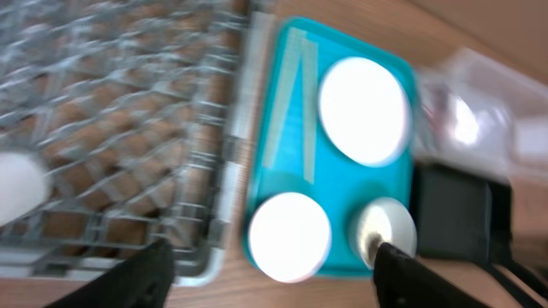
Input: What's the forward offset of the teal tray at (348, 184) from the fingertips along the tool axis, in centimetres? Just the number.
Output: 34.6
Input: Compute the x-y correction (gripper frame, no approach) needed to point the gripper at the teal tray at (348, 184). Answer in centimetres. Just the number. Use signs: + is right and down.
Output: (13.0, 19.0)
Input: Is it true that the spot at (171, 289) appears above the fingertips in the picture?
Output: no
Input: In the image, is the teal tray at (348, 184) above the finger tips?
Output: yes
